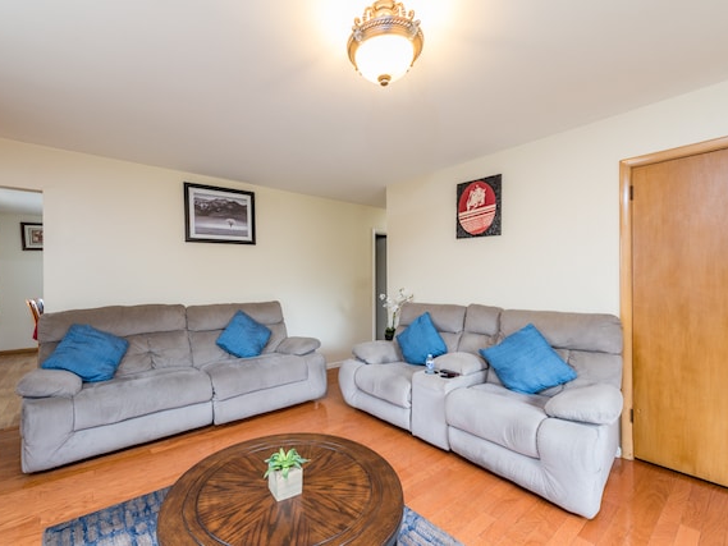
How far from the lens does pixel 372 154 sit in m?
3.21

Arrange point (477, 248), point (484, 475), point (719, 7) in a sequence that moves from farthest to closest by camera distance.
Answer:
point (477, 248) → point (484, 475) → point (719, 7)

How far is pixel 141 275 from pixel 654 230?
435 cm

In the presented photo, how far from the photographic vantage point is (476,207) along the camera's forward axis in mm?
3286

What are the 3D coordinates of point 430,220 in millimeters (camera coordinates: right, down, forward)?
(733, -573, 3789)

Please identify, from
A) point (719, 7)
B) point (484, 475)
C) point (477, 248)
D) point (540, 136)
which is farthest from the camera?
point (477, 248)

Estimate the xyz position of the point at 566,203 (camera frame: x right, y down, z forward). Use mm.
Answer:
(1591, -542, 2695)

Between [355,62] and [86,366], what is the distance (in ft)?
9.34

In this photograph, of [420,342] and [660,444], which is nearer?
[660,444]

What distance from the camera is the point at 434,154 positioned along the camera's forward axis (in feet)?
10.6

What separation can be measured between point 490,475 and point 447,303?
1.69m

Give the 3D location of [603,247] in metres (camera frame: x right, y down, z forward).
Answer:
(1.74, -0.19, 2.48)

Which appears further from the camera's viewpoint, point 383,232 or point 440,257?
point 383,232

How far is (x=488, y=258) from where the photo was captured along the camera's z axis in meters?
3.23

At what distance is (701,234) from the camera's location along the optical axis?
2090 mm

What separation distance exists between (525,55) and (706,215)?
1513 millimetres

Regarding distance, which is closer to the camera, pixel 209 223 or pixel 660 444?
pixel 660 444

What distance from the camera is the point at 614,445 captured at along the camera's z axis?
2.28m

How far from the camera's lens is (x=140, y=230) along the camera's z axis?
3517mm

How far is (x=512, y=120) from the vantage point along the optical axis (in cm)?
251

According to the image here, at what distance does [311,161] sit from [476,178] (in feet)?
5.26

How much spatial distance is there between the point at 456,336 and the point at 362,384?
37.3 inches

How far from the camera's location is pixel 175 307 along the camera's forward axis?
3.42m
